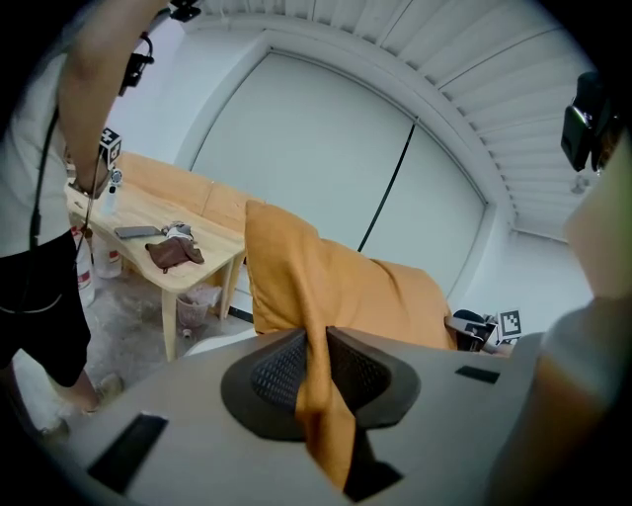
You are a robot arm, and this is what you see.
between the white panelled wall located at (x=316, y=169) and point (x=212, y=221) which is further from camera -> That would be the white panelled wall located at (x=316, y=169).
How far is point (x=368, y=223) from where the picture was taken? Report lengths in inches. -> Around 52.5in.
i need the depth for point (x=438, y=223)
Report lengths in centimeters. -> Depth: 142.2cm.
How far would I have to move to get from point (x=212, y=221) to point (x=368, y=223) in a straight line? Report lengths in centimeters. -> 129.4cm
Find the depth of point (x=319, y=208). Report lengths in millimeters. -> Maybe 1252mm.
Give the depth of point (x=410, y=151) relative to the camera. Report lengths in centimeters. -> I'd estimate 118.3cm.
